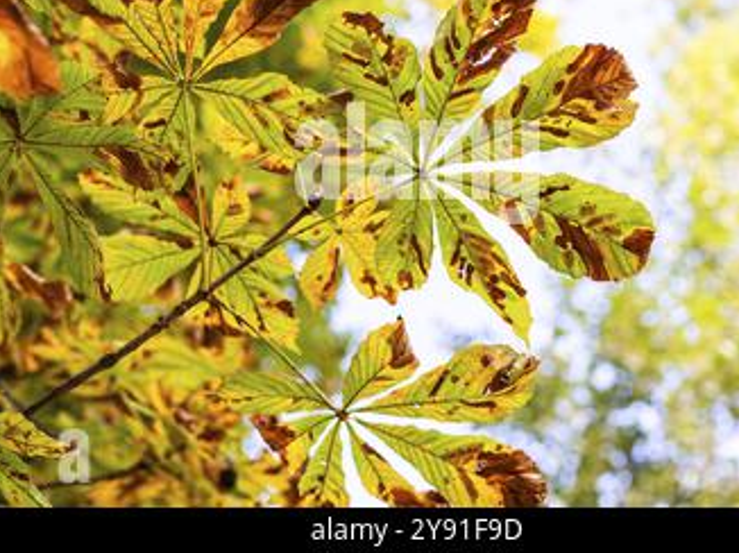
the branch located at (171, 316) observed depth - 101 cm
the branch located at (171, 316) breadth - 1 cm
